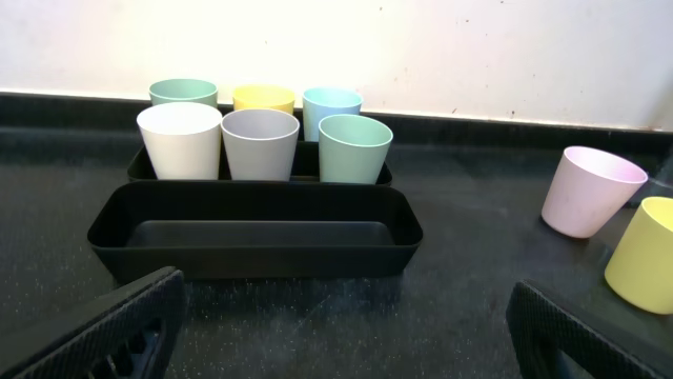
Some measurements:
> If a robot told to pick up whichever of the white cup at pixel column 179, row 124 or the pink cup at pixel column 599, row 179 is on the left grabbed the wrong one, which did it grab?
the pink cup
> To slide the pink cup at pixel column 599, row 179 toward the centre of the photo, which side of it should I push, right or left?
right
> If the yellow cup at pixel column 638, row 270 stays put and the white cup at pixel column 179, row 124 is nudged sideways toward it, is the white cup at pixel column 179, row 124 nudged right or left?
right
